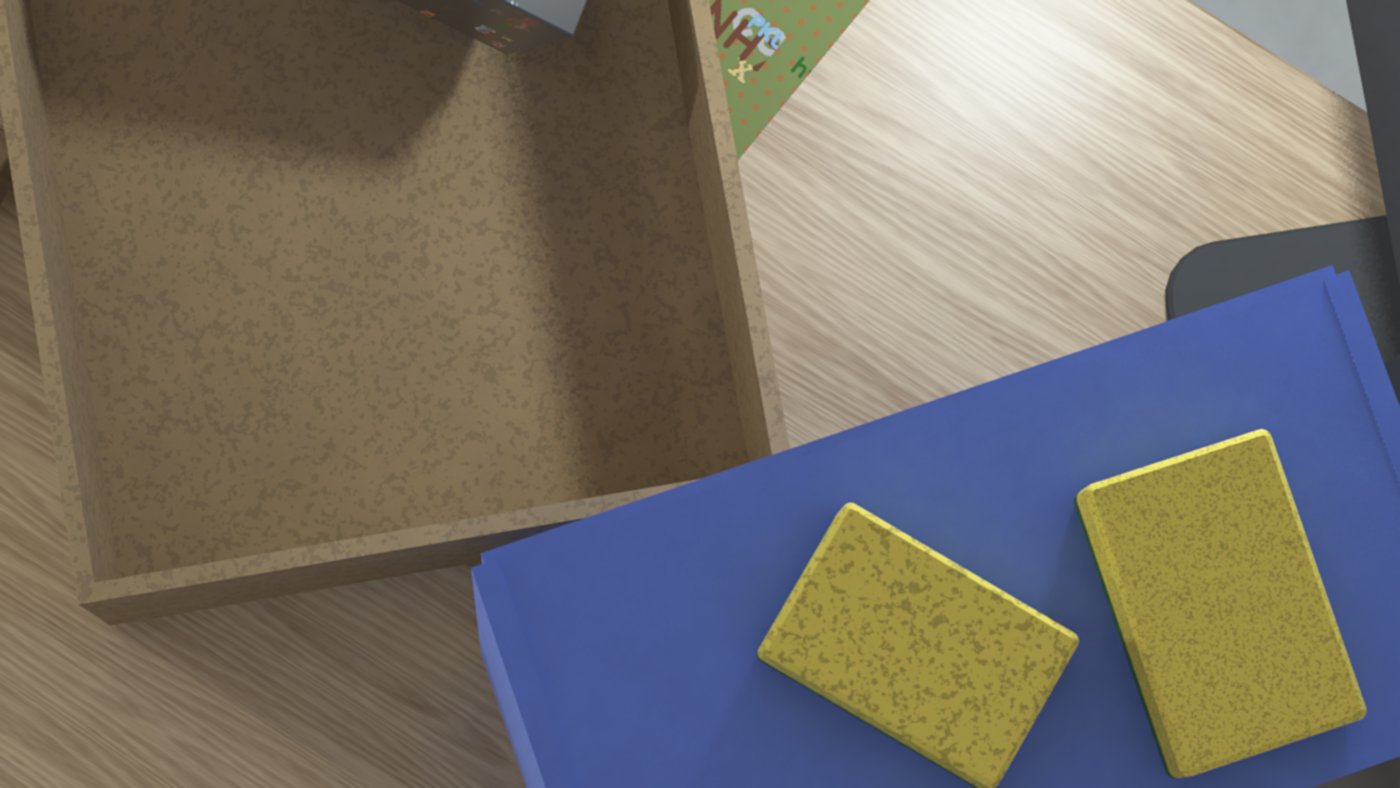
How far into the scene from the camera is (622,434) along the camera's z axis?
1.602 meters

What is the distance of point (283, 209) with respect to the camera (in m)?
1.608

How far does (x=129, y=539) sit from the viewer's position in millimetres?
1584

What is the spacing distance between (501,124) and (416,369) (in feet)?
0.389

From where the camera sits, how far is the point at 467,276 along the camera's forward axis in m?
1.608

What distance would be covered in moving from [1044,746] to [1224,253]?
20.17 inches

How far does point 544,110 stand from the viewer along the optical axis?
162.0 cm

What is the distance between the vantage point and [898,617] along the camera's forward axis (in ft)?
3.715

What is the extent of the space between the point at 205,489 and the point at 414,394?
0.335ft

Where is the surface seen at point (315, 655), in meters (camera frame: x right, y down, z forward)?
(-0.171, 0.116, 1.586)

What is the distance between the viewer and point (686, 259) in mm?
1614

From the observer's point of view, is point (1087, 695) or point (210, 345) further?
point (210, 345)

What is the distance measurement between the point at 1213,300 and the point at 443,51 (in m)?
0.368

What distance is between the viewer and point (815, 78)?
163.4 centimetres

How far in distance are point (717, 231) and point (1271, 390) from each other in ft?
1.417

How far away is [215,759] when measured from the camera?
1.577m

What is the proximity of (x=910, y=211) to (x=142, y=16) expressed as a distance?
360 mm

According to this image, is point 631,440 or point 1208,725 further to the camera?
point 631,440

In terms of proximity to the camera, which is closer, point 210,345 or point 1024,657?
point 1024,657

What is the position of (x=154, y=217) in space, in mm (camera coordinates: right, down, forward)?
(-245, -79, 1604)

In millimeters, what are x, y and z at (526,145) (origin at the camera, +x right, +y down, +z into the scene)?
(-79, -113, 1618)
